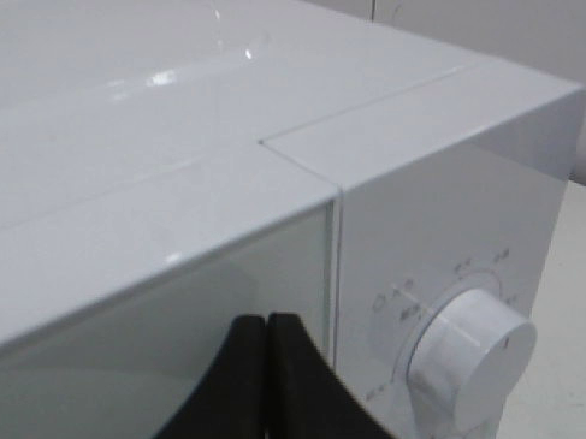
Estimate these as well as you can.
3D distance between the spot at 437,297 and the spot at 537,149 - 2 inches.
farther object (the spot at 379,320 | the spot at 202,188) - The spot at 379,320.
the spot at 490,35 to the spot at 379,320 dist - 24 inches.
which farther the spot at 157,141 or the spot at 490,35 - The spot at 490,35.
distance from camera to the spot at 537,149 - 7 inches.
distance camera to the spot at 437,297 - 7 inches.
the spot at 202,188 ↔ the spot at 396,126 distance - 2 inches.
